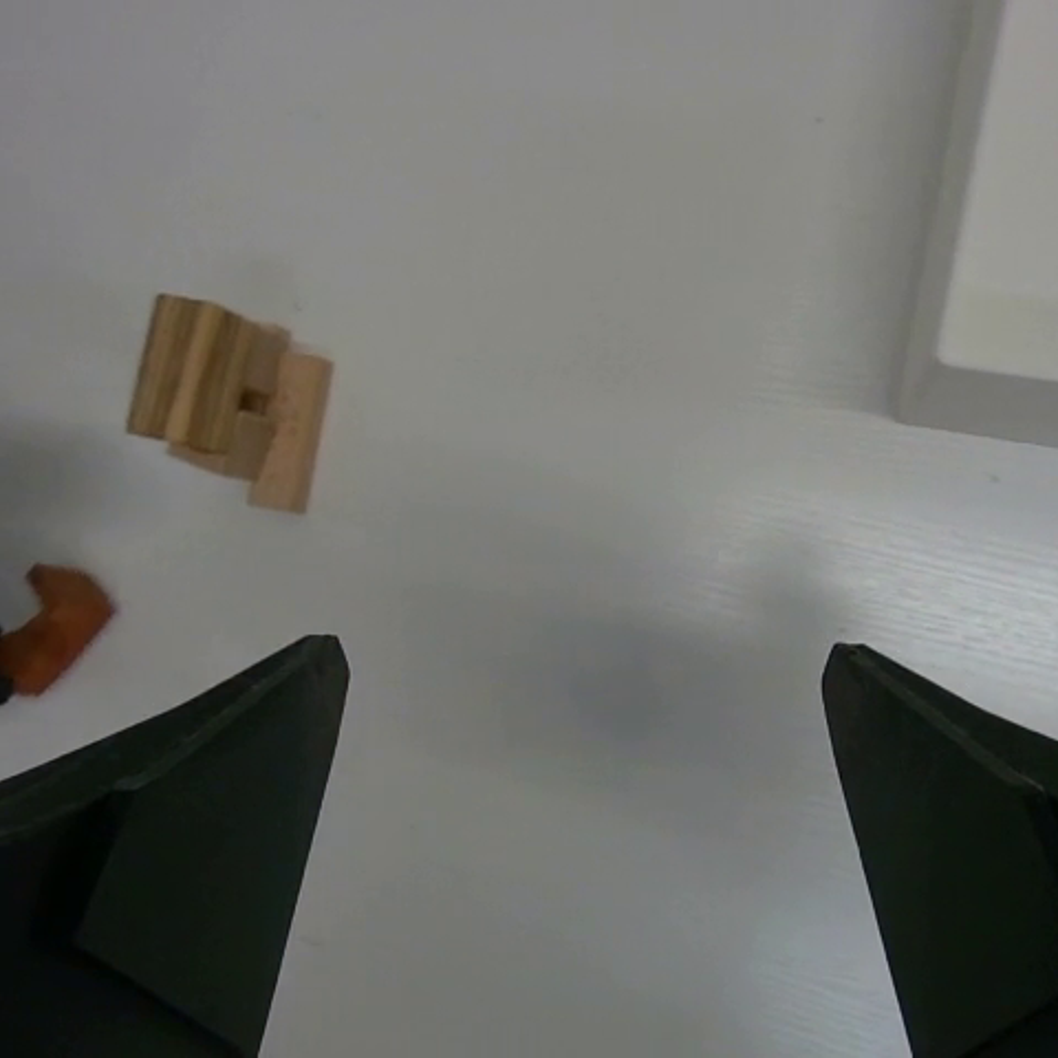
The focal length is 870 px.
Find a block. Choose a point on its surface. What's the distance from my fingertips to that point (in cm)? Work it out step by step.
Where the fingertips would meet: pixel (577, 665), depth ≈ 14.9 cm
Block: pixel (281, 486), depth ≈ 40.6 cm
Forward = object depth - fingertip depth = 40.6 - 14.9 = 25.7 cm
Right of the fingertips ≈ -14.4 cm
Down from the fingertips ≈ -4.7 cm
Distance = √(forward² + right² + down²) = √(25.7² + (-14.4)² + (-4.7)²) = 29.8 cm
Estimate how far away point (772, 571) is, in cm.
37.0
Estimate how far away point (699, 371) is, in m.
0.381
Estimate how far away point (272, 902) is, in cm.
11.6
